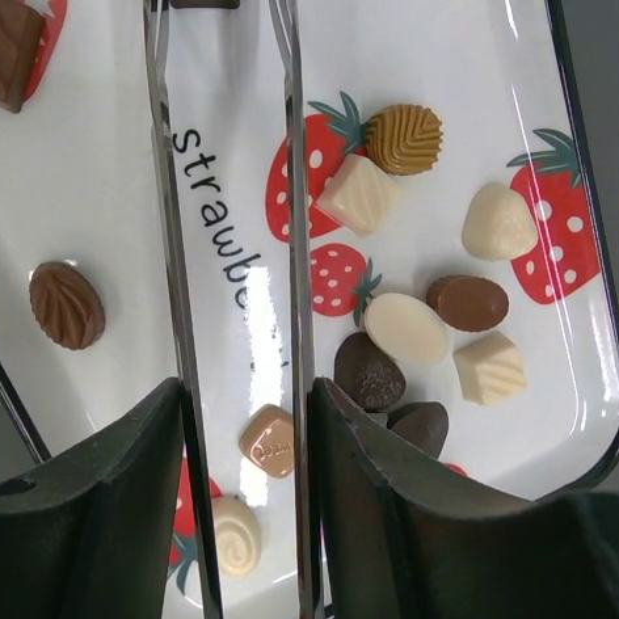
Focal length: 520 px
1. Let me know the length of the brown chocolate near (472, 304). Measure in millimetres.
~35 millimetres
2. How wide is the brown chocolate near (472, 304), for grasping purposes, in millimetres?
~24 millimetres
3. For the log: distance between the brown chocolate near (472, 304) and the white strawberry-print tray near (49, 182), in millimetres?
~180 millimetres
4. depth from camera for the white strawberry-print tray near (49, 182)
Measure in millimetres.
~193 millimetres
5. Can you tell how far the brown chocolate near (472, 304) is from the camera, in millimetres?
~222 millimetres
